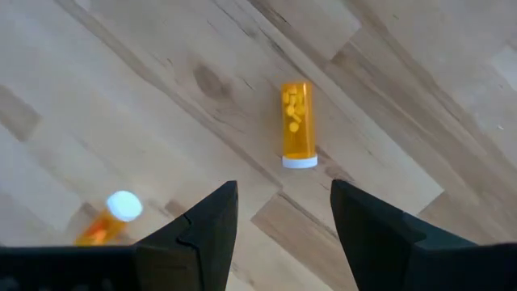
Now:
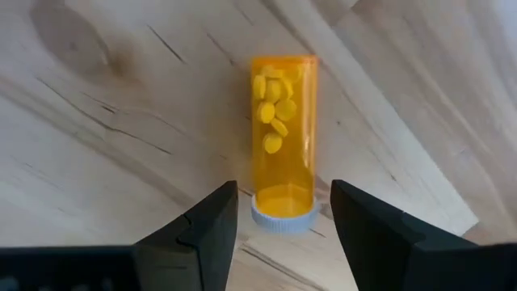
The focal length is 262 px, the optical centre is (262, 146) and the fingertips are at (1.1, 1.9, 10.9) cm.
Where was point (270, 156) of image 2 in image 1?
[293, 133]
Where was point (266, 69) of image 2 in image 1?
[289, 89]
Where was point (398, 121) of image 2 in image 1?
[366, 117]
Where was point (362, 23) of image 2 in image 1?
[337, 67]
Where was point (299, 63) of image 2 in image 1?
[303, 84]
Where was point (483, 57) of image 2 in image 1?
[414, 81]
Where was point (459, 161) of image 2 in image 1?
[415, 144]
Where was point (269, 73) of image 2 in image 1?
[290, 91]
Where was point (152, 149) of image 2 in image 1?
[236, 131]
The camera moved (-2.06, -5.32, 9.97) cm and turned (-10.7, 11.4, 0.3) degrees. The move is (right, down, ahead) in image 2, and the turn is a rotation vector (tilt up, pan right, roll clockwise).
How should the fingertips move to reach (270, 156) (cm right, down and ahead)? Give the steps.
In image 1: (293, 133)
Lens distortion: small
Without the rotation = (293, 133) rotated by (10.7, -11.4, -0.3) degrees = (240, 83)
Disparity in y = 83 − 156 = -73 px
Pixels from centre = 83 − 146 = -63 px
Depth = (focal length × move down − pixels from centre × move ahead) / disparity = (262 × (-5.32) − (-63) × 9.97) / (-73) = (-1393.84 − (-628.11)) / (-73) = -765.73 / (-73) = 10.5 cm
Right of the camera = (x − centre x) × depth / focal length = (270 − 262) × 10.5 / 262 = 0.3 cm
Down from the camera = (y − centre y) × depth / focal length = (156 − 146) × 10.5 / 262 = 0.4 cm
From the fingertips = (right, down, depth) − fingertips = (0.3, 0.4, 10.5) − (1.1, 1.9, 10.9) = (-0.8, -1.5, -0.4) cm
Between the fingers? maybe
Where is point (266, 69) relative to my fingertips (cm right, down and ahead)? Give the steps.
In image 1: (289, 89)
Lens distortion: small
Without the rotation = (289, 89) rotated by (10.7, -11.4, -0.3) degrees = (236, 35)
Disparity in y = 35 − 69 = -34 px
Pixels from centre = 35 − 146 = -111 px
Depth = (focal length × move down − pixels from centre × move ahead) / disparity = (262 × (-5.32) − (-111) × 9.97) / (-34) = (-1393.84 − (-1106.67)) / (-34) = -287.17 / (-34) = 8.4 cm
Right of the camera = (x − centre x) × depth / focal length = (266 − 262) × 8.4 / 262 = 0.1 cm
Down from the camera = (y − centre y) × depth / focal length = (69 − 146) × 8.4 / 262 = -2.5 cm
From the fingertips = (right, down, depth) − fingertips = (0.1, -2.5, 8.4) − (1.1, 1.9, 10.9) = (-1.0, -4.4, -2.5) cm
Between the fingers? no
